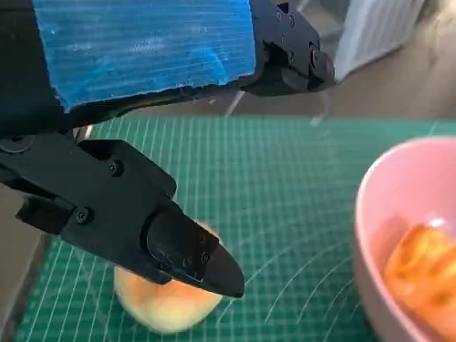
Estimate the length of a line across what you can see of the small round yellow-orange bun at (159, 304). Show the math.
True span: about 6.1 cm
Endpoints: (116, 295), (206, 315)
Apparent span = sqrt((206 - 116)^2 + (315 - 295)^2) = 92 px
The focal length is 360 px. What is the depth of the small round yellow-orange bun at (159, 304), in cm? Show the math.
Depth = focal length * true span / apparent span = 360 * 6.1 / 92 = 23.9 cm
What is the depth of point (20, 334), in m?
0.238
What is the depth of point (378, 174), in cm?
26.1
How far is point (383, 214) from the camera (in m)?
0.287
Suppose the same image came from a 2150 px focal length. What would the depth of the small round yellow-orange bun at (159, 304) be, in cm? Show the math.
Depth = focal length * true span / apparent span = 2150 * 6.1 / 92 = 142.6 cm
